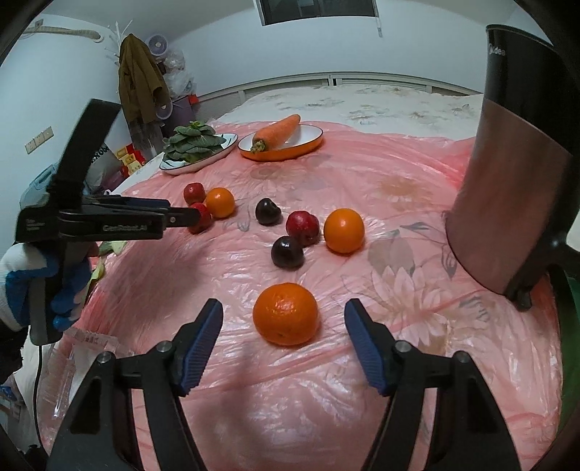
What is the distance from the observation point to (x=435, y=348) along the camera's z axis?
0.115m

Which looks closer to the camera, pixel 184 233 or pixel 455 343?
pixel 455 343

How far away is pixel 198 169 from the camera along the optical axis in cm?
39.9

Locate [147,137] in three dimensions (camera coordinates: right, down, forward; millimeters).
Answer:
(-1165, -902, 1490)

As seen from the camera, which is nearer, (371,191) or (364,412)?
(364,412)

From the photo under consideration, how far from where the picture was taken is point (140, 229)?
0.135 metres

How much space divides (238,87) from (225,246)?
79.94 inches

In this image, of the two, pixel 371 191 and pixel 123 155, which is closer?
pixel 371 191

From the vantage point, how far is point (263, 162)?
36.5 cm

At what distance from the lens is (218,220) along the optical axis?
0.875 ft

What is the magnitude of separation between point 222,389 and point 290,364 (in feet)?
0.162

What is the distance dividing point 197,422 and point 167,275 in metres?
0.150

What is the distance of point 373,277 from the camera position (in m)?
0.169

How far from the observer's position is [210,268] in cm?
20.7

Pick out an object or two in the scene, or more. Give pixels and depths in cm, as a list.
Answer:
- dimpled orange [285, 313]: 13.0 cm

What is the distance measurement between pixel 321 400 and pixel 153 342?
0.142 m

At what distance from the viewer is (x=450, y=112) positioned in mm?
567

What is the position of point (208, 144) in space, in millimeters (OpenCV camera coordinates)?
(-153, -199, 401)
